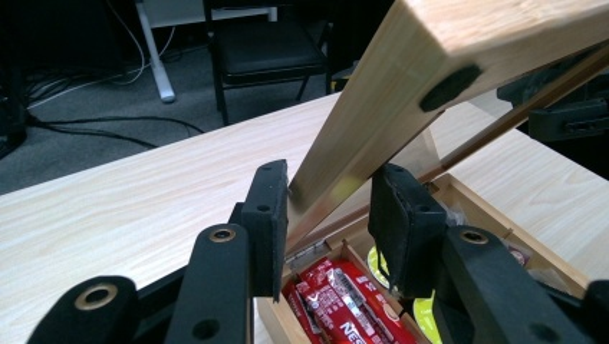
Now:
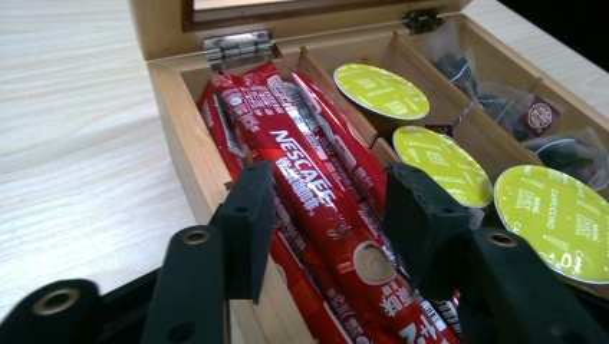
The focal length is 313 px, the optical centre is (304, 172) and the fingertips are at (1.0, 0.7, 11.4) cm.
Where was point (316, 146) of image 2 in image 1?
[365, 325]
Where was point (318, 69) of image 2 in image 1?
[356, 257]
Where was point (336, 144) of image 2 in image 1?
[379, 324]
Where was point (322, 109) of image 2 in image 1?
[366, 298]
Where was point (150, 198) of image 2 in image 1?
out of view
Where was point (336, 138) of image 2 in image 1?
[378, 320]
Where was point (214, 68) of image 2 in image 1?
[293, 271]
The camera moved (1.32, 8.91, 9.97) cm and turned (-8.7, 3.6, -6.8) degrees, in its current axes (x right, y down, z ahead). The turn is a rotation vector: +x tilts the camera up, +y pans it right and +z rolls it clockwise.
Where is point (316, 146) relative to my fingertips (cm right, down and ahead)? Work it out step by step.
Match in image 1: (365, 325)
Lens distortion: small
Without the rotation = (365, 325) rotated by (8.7, -3.6, 6.8) degrees = (327, 273)
Parallax in y = 273 - 146 = 127 px
Pixels from centre = 273 - 172 = 101 px
Depth = (focal length × move down - pixels from centre × move ahead) / parallax = (313 × 8.91 - 101 × 9.97) / 127 = (2788.83 - 1006.97) / 127 = 1781.86 / 127 = 14.0 cm
Right of the camera = (x - centre x) × depth / focal length = (316 - 304) × 14.0 / 313 = 0.5 cm
Down from the camera = (y - centre y) × depth / focal length = (146 - 172) × 14.0 / 313 = -1.2 cm
Offset = (right, down, depth) - fingertips = (0.5, -1.2, 14.0) - (1.0, 0.7, 11.4) = (-0.5, -1.9, 2.6) cm
Is that point where the fingertips would close? no
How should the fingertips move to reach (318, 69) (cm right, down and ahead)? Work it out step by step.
Match in image 1: (356, 257)
Lens distortion: small
Without the rotation = (356, 257) rotated by (8.7, -3.6, 6.8) degrees = (327, 211)
Parallax in y = 211 - 69 = 142 px
Pixels from centre = 211 - 172 = 39 px
Depth = (focal length × move down - pixels from centre × move ahead) / parallax = (313 × 8.91 - 39 × 9.97) / 142 = (2788.83 - 388.83) / 142 = 2400 / 142 = 16.9 cm
Right of the camera = (x - centre x) × depth / focal length = (318 - 304) × 16.9 / 313 = 0.8 cm
Down from the camera = (y - centre y) × depth / focal length = (69 - 172) × 16.9 / 313 = -5.6 cm
Offset = (right, down, depth) - fingertips = (0.8, -5.6, 16.9) - (1.0, 0.7, 11.4) = (-0.2, -6.3, 5.5) cm
Is that point where the fingertips would close? no
